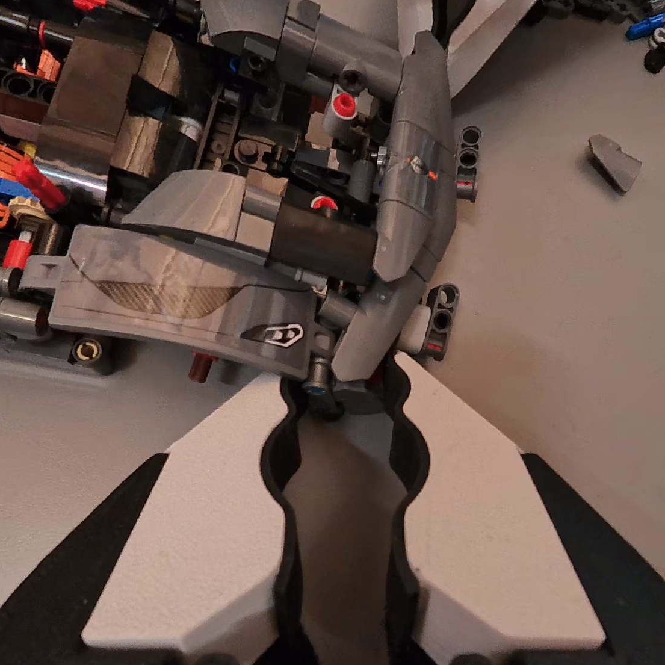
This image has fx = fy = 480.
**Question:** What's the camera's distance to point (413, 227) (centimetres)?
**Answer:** 12.4

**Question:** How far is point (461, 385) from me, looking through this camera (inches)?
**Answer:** 6.3

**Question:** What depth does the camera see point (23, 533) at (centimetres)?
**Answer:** 12.8

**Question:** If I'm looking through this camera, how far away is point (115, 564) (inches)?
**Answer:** 2.7

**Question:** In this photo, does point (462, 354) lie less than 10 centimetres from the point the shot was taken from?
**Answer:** no

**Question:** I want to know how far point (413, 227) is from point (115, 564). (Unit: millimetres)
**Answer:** 97

